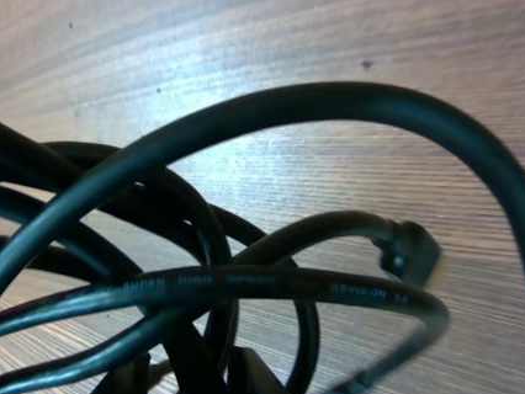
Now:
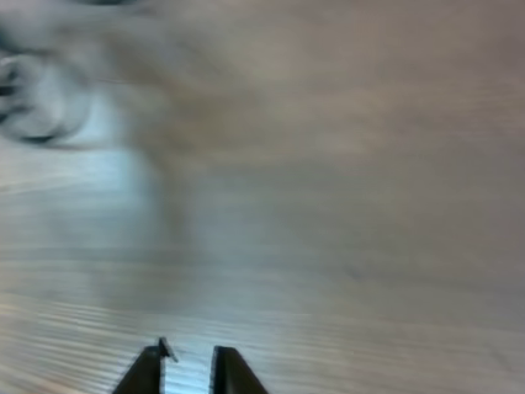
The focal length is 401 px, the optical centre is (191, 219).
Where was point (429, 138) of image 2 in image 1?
out of view
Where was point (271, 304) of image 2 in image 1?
out of view
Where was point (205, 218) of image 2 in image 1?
[358, 313]
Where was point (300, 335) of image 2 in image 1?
out of view
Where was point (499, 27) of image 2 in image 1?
out of view
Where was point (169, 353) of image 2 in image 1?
out of view
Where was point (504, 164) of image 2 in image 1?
out of view
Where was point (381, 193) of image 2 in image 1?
out of view
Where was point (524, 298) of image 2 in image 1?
out of view
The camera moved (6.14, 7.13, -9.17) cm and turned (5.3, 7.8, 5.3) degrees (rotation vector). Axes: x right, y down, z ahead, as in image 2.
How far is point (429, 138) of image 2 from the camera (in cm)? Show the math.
Same point in image 1: out of view, so can't triangulate
Depth by eye ~ 25.0 cm
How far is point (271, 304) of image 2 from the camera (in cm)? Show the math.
Same point in image 1: out of view, so can't triangulate
Depth by eye ~ 31.0 cm
